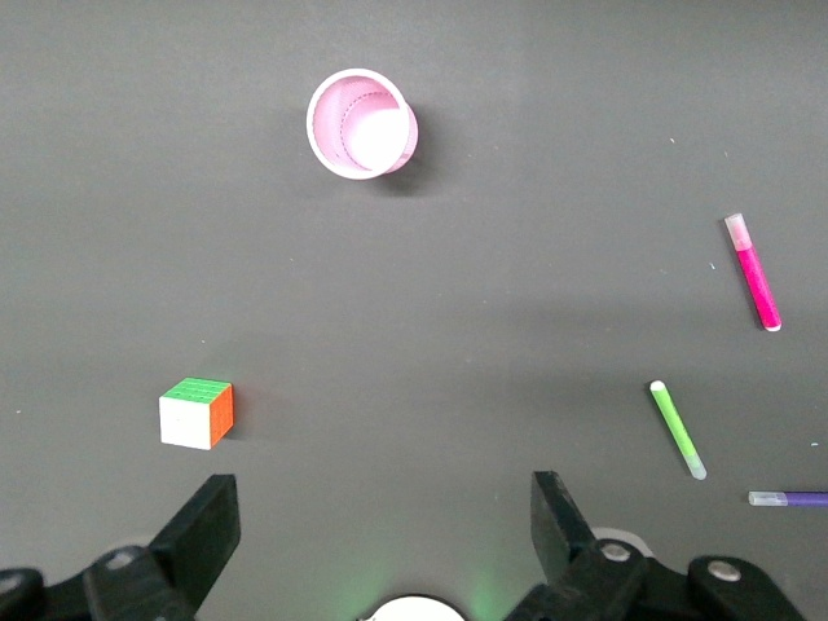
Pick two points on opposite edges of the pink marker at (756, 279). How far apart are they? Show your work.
True size ≈ 13.0 cm
Edges: (733, 215), (774, 330)
Apparent size = sqrt((774 - 733)^2 + (330 - 215)^2) = 122 px
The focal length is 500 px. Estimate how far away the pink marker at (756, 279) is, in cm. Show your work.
Distance = focal length * true size / apparent size = 500 * 13.0 / 122 = 53.3 cm
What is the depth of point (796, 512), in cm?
58.1
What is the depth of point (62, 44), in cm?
53.2
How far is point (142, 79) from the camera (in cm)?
53.3
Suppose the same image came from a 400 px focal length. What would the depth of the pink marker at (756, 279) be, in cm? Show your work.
Distance = focal length * true size / apparent size = 400 * 13.0 / 122 = 42.6 cm
